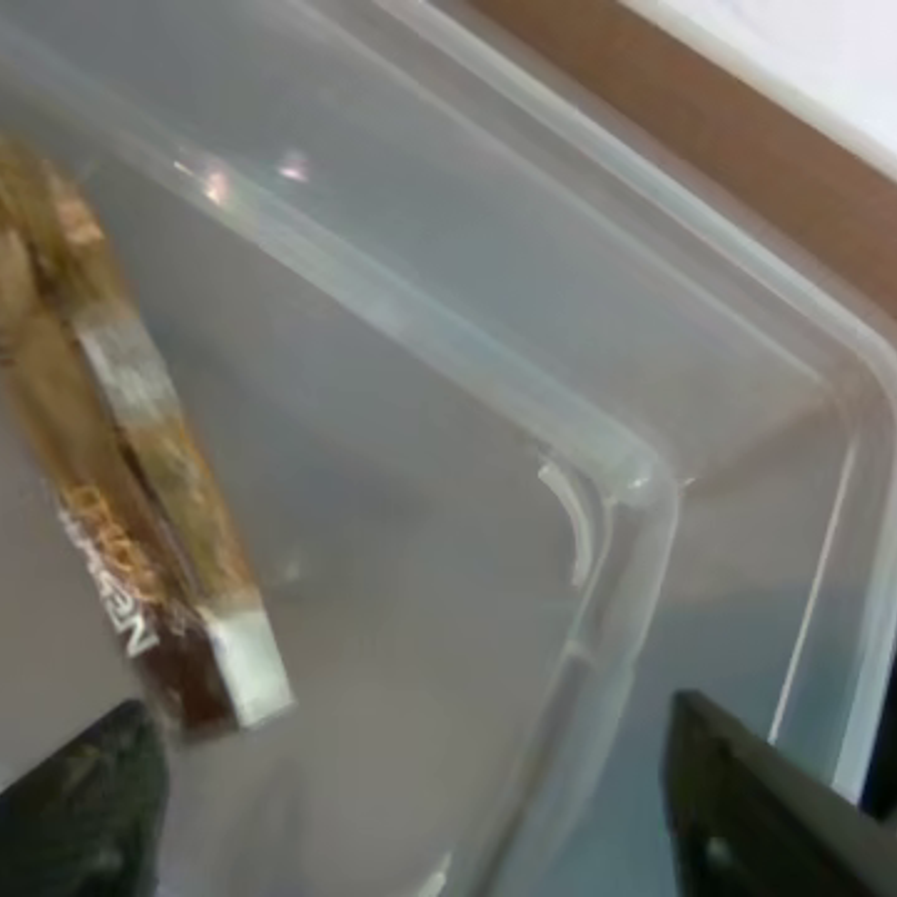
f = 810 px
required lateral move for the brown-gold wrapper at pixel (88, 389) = Left.
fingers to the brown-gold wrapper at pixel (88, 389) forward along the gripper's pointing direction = 12 cm.
